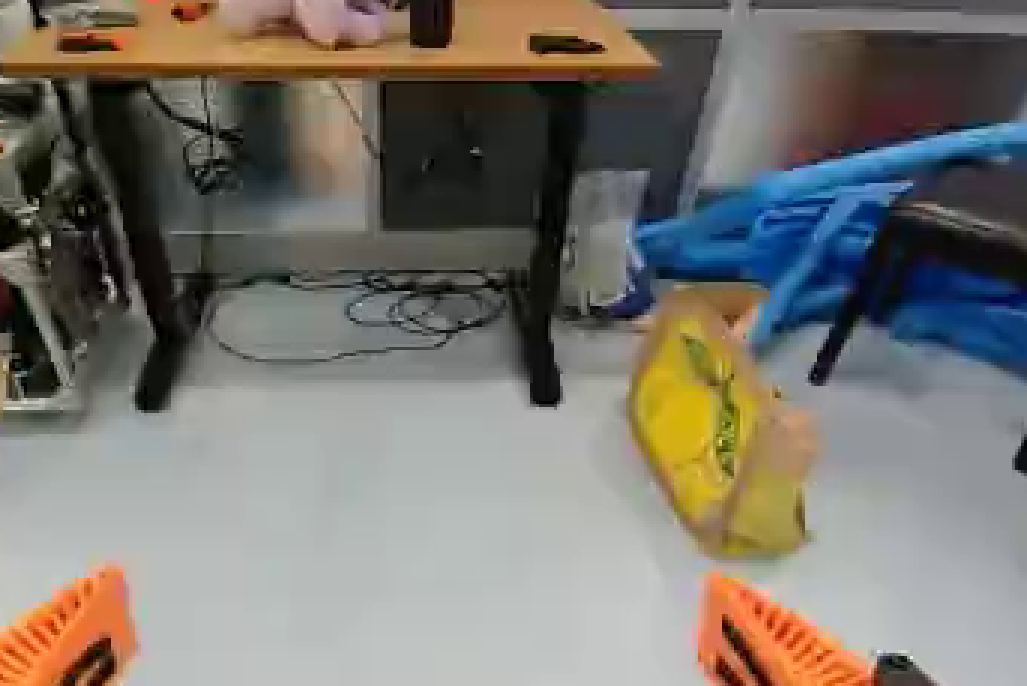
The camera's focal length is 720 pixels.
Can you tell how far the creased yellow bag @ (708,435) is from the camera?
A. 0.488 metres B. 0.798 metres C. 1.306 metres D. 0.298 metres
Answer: C.
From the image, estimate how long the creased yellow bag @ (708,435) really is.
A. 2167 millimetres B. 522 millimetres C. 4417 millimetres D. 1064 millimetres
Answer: B.
